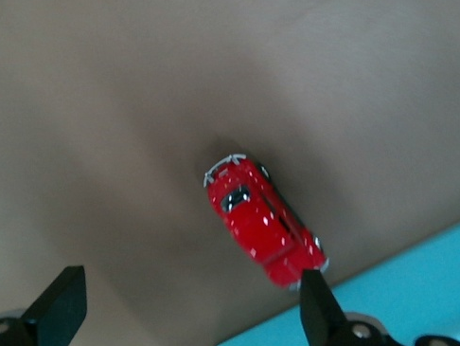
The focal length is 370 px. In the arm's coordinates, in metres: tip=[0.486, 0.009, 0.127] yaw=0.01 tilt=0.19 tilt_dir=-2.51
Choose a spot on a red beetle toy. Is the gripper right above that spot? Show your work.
Red beetle toy: at (249, 204)
Spot straight below the gripper: (225, 199)
Offset right in the image ≈ 0.017 m
Offset up in the image ≈ -0.001 m
Image right, in the arm's axes = (cos(yaw), sin(yaw)) = (cos(0.01), sin(0.01)) = (1.000, 0.010)
Image up, in the arm's axes = (-sin(yaw), cos(yaw)) = (-0.010, 1.000)
Move = offset right × image right + offset up × image up = 0.017 × (1.000, 0.010) + (-0.001) × (-0.010, 1.000) = (0.017, -0.001) m
Target = tip + move = (0.486, 0.009) + (0.017, -0.001) = (0.503, 0.008) m
Distance to move = √(0.017² + (-0.001)²) = 0.017 m
Lined up (within 0.02 m)? 0.017 < 0.02, so yes
